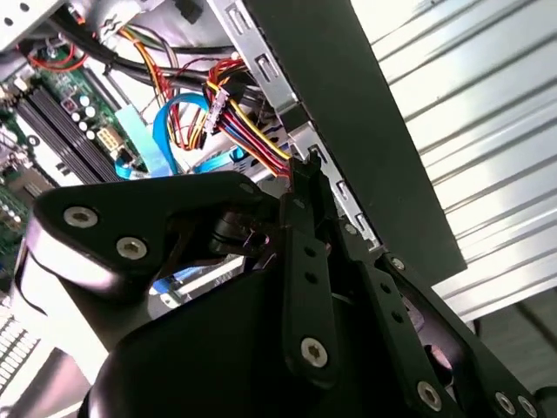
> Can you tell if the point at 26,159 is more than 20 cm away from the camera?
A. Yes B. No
A.
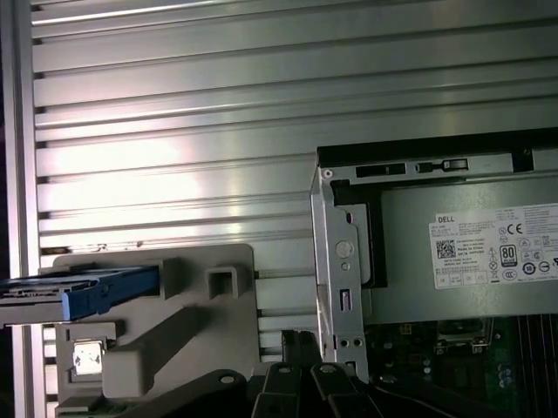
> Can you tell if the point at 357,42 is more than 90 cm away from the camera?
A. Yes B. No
B.
